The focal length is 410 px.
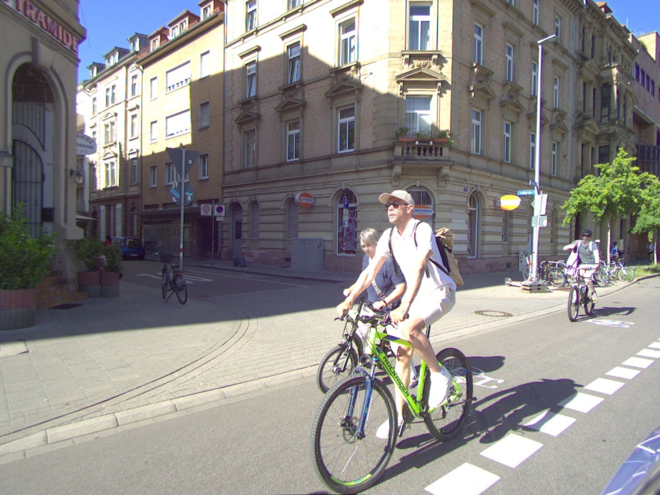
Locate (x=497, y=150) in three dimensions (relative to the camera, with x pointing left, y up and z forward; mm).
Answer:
(-8036, 4488, 19792)

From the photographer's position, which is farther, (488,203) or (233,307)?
(488,203)

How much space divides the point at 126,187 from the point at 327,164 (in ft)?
71.4

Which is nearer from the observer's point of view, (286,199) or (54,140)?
(54,140)

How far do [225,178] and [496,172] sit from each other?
49.8ft

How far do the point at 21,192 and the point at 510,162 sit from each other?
19907mm

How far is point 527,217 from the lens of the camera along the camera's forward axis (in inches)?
865

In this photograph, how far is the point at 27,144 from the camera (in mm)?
9413

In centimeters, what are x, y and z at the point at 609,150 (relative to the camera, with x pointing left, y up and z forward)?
(-1924, 643, 2853)

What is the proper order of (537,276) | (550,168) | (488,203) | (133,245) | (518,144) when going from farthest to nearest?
1. (133,245)
2. (550,168)
3. (518,144)
4. (488,203)
5. (537,276)

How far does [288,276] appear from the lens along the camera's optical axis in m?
17.8

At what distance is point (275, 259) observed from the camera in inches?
856

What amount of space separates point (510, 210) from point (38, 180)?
65.7ft

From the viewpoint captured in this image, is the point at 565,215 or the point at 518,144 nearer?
the point at 518,144

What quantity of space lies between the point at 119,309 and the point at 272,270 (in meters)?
11.0

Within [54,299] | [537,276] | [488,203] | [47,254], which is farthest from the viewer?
[488,203]

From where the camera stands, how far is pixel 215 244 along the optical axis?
26.4m

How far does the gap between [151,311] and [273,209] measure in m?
14.0

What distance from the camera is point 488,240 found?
761 inches

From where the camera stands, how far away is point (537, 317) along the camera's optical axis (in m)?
8.60

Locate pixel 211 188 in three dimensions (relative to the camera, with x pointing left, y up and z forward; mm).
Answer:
(7530, 3584, 25700)

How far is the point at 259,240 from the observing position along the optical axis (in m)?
23.0

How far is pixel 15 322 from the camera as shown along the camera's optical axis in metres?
6.43
